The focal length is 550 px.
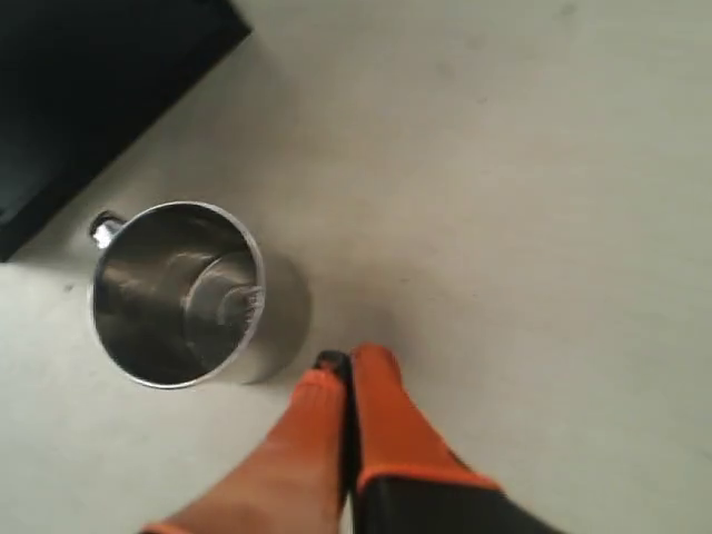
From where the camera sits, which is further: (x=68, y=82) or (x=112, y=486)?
(x=68, y=82)

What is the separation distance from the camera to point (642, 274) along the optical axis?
27.0cm

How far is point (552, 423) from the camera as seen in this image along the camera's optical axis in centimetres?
26.2

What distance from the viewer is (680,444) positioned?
0.248 metres

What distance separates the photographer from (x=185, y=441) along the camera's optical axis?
30.1 centimetres

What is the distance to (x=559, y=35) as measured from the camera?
315mm

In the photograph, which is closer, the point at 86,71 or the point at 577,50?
the point at 577,50

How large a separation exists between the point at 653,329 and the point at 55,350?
33.0 cm

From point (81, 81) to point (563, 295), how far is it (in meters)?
0.318

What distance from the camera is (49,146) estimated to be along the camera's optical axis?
1.133 feet

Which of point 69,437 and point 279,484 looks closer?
point 279,484

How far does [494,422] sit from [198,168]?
0.742 feet

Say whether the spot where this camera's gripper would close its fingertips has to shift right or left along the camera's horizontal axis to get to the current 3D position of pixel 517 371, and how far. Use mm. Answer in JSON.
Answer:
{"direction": "right", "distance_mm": 81}

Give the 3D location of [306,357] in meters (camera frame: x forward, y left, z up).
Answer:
(0.297, 0.026, -0.061)

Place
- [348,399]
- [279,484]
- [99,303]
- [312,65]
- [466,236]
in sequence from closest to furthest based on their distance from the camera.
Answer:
[279,484] → [348,399] → [99,303] → [466,236] → [312,65]

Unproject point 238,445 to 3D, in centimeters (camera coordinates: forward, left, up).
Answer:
(29.3, 6.2, -10.7)

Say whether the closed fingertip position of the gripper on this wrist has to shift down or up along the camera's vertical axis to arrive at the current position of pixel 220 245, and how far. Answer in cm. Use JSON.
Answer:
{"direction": "up", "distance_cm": 3.1}

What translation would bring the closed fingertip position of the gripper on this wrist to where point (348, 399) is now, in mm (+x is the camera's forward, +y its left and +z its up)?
(-26, 0, 5)

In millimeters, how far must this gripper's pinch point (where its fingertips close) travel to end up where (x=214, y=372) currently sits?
113

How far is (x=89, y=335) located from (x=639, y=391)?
300 millimetres

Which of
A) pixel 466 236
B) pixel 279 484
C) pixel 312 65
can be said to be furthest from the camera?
pixel 312 65

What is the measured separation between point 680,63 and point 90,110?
0.343 m

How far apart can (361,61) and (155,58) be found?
0.426ft

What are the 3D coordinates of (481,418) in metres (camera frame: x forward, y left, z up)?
(0.270, -0.062, -0.085)

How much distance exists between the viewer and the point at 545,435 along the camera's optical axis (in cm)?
26.1

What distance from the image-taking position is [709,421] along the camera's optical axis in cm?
24.8

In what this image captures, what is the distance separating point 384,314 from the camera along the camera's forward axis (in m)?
0.293
